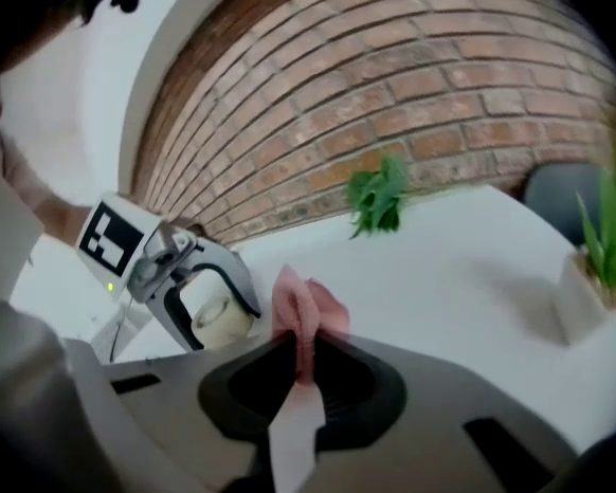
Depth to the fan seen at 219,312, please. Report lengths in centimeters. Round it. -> The depth is 16 centimeters.
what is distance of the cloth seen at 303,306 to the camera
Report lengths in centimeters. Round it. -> Close to 10 centimeters.
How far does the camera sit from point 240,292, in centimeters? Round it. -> Roughly 16 centimeters from the viewpoint.
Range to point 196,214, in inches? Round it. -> 25 inches, roughly.
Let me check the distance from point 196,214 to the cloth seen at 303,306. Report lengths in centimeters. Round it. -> Roughly 74 centimeters.
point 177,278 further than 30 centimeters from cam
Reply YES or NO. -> NO
